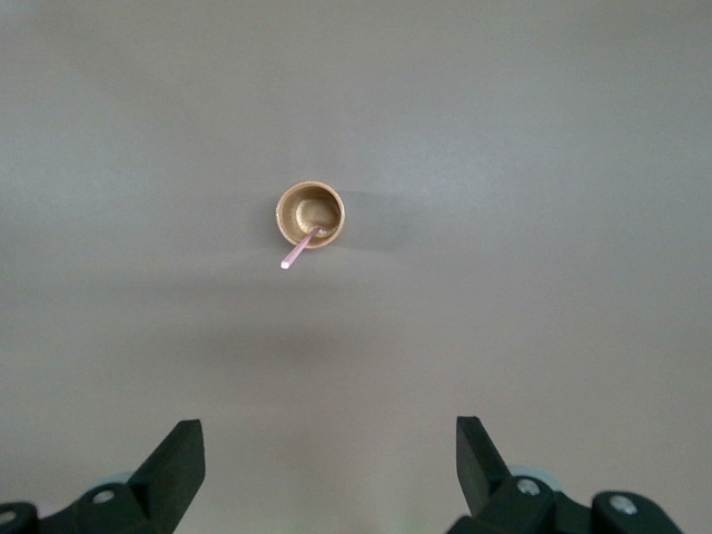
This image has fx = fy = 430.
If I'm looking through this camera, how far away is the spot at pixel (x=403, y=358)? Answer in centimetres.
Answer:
about 65.6 centimetres
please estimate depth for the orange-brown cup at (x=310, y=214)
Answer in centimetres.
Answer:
about 61.7 centimetres
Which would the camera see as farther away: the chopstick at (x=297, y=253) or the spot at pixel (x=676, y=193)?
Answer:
the spot at pixel (x=676, y=193)
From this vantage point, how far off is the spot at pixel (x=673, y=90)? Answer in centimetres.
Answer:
about 59.8 centimetres
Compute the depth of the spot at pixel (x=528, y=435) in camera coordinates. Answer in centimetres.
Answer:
about 66.7 centimetres
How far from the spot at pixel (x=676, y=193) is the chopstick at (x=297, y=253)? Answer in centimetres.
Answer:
about 55.0 centimetres
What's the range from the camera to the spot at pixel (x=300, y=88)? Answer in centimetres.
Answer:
about 60.9 centimetres
